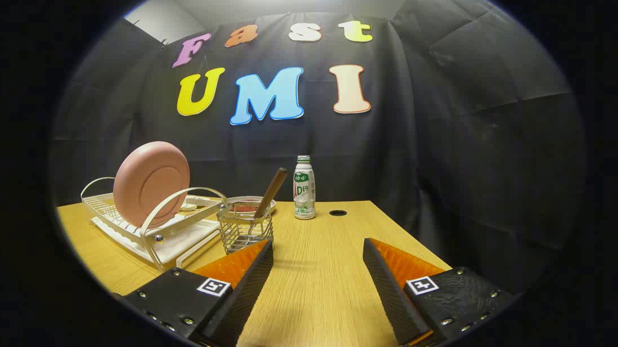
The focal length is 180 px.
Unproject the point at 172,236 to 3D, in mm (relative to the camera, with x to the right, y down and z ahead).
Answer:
(-275, 144, 273)

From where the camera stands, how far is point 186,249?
24.1cm

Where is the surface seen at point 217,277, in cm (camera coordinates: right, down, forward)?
(-5.4, 6.9, 8.2)

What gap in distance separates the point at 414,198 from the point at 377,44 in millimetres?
970

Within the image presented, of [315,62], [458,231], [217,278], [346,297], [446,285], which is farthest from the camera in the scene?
[315,62]

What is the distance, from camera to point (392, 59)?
72.3cm

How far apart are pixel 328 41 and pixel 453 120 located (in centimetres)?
78.5

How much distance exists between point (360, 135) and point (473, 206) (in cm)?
54.3

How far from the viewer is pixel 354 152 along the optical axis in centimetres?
72.8

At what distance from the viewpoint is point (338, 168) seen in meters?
0.731

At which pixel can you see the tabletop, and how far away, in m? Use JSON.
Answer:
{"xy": [315, 274], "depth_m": 0.237}

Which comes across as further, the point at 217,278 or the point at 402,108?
the point at 402,108

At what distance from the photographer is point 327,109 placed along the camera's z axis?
2.414ft

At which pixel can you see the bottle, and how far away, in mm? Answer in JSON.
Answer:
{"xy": [305, 188], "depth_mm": 485}

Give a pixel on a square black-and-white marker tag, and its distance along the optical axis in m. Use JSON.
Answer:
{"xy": [213, 286], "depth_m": 0.065}

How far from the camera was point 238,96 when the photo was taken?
30.37 inches

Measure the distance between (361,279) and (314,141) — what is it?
617mm

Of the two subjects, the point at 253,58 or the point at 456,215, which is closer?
the point at 456,215

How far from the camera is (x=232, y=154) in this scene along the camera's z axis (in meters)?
0.770

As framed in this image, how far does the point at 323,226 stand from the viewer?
446 mm
